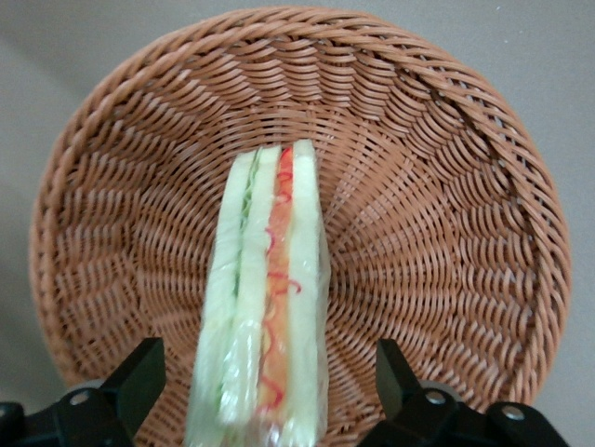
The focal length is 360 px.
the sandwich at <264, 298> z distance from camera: 15 cm
